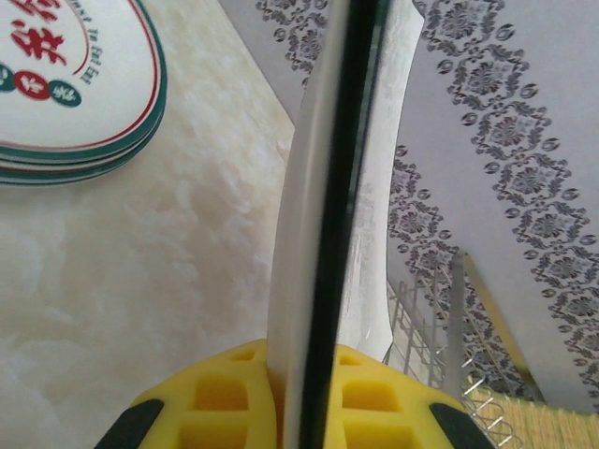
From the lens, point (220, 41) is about 15 inches away.
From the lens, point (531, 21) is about 13 inches away.
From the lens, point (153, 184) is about 10 inches away.
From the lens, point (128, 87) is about 9 inches away.
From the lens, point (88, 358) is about 8 inches away.
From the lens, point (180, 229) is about 10 inches away.
